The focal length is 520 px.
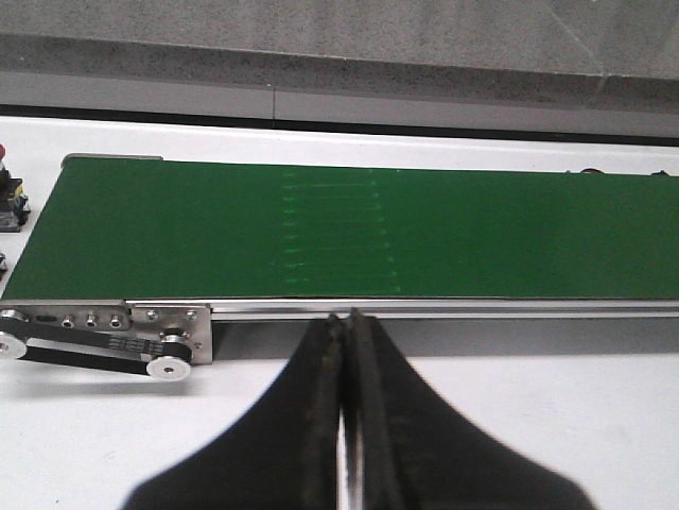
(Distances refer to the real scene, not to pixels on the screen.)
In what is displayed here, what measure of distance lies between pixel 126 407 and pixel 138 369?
31mm

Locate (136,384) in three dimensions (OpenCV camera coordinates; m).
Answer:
(-0.144, 0.107, 0.369)

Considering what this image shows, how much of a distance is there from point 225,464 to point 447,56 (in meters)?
0.585

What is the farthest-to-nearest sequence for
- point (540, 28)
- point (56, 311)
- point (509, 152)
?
point (540, 28) → point (509, 152) → point (56, 311)

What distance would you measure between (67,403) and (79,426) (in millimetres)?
21

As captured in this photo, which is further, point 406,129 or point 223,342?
point 406,129

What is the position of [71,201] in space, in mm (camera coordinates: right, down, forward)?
(-203, -23, 395)

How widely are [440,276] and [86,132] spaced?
0.424 meters

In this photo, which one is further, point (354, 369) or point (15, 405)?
point (15, 405)

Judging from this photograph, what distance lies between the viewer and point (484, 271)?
1.263ft

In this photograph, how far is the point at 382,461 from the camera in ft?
0.214

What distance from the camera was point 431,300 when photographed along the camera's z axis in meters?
0.364

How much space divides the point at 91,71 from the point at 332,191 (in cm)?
31.3

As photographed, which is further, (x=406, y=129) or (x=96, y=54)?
(x=406, y=129)

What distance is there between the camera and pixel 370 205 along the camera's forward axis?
0.427 m

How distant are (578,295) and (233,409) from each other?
25.8 cm

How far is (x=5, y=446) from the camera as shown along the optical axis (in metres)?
0.329

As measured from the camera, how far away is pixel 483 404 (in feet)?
1.267

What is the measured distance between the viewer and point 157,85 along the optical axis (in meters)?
0.571

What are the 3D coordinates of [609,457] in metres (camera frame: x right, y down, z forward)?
(0.187, 0.157, 0.365)

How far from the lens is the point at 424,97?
0.600 metres

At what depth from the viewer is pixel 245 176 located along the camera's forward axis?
43.7cm

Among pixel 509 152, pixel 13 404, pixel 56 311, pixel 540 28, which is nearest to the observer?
pixel 56 311
